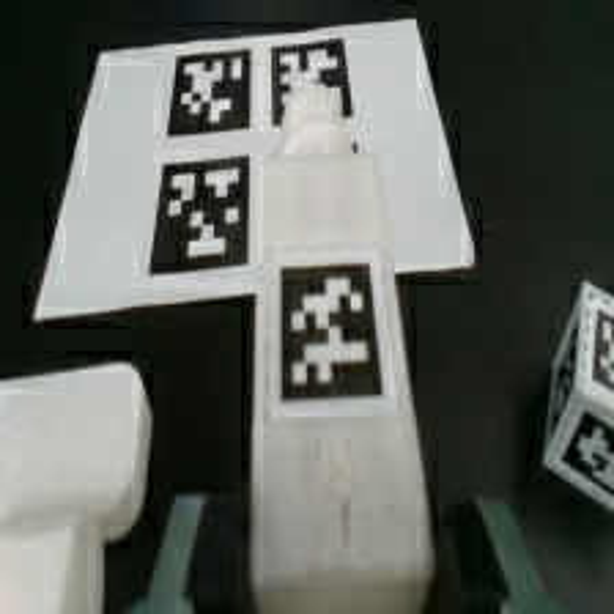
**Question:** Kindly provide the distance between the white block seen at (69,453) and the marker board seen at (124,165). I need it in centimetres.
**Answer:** 11.9 cm

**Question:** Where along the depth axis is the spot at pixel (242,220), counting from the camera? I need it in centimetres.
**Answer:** 22.4 cm

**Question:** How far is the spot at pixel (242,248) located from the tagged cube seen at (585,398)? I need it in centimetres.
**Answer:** 14.9 cm

